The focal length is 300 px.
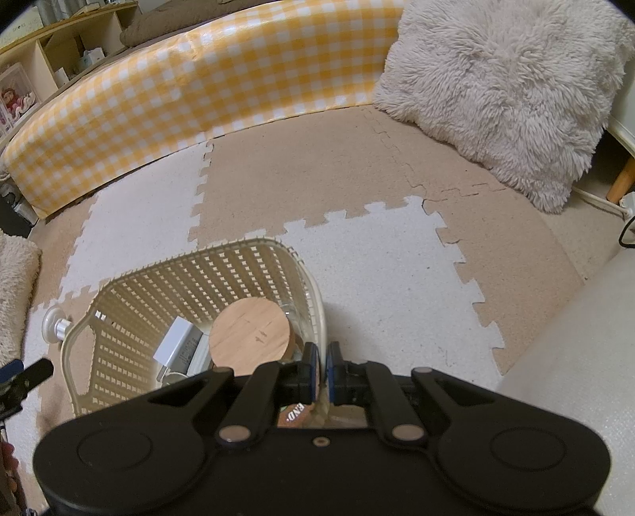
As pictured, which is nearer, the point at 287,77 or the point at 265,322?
the point at 265,322

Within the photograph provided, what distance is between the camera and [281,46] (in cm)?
36.7

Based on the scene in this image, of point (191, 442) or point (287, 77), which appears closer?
point (191, 442)

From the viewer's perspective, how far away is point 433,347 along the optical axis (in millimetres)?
238

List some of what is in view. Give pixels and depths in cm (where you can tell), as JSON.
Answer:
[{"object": "round wooden lid", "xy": [250, 336], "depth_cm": 21.8}, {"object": "white charger block", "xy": [177, 343], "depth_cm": 23.1}, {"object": "basket", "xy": [318, 302]}]

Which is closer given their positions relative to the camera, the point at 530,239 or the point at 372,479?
the point at 372,479

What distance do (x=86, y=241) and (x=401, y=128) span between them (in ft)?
1.93

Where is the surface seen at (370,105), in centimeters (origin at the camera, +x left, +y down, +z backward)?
(-8.7, -32.0, -48.8)

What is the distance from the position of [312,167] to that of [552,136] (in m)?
0.32

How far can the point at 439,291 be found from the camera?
0.875 ft

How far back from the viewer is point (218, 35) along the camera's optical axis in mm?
328

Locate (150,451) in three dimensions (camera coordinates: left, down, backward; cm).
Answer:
(3.3, 3.3, -4.1)

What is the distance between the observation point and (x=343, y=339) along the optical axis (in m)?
0.26

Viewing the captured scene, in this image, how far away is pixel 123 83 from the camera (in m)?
0.34

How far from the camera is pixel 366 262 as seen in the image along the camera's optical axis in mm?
296

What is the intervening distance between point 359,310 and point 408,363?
66 millimetres

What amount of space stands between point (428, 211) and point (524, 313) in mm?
159

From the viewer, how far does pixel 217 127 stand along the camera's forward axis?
0.49 metres
